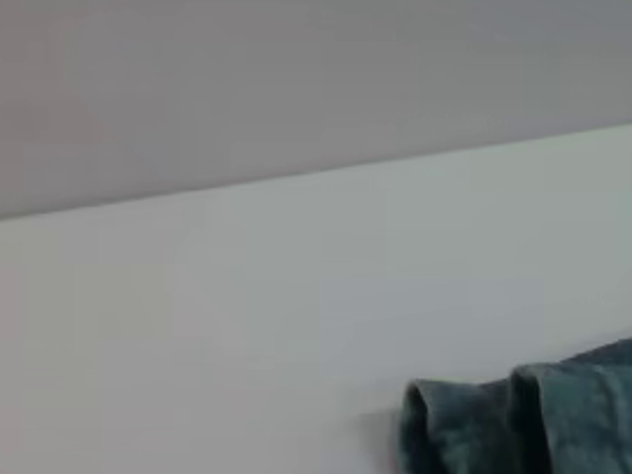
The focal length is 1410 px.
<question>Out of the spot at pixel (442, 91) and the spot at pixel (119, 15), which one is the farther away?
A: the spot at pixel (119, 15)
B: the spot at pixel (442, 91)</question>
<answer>B</answer>
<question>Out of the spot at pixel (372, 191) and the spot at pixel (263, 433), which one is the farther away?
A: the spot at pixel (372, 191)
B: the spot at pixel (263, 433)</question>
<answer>A</answer>
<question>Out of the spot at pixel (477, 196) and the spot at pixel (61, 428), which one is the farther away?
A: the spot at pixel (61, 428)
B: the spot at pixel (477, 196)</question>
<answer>B</answer>
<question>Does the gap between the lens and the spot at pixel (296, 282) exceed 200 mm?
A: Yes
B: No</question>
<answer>A</answer>
